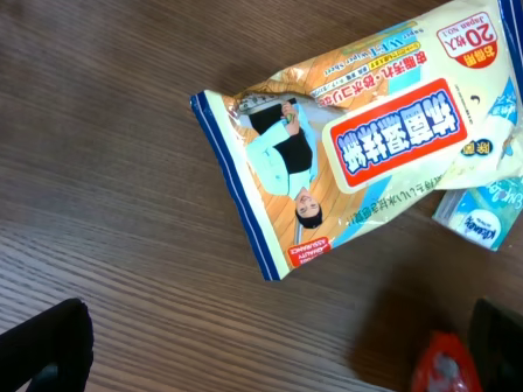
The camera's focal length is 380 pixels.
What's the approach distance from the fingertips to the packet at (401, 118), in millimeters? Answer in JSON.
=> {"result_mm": 167}
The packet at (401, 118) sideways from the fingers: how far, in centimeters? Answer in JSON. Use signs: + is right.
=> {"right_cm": 8}
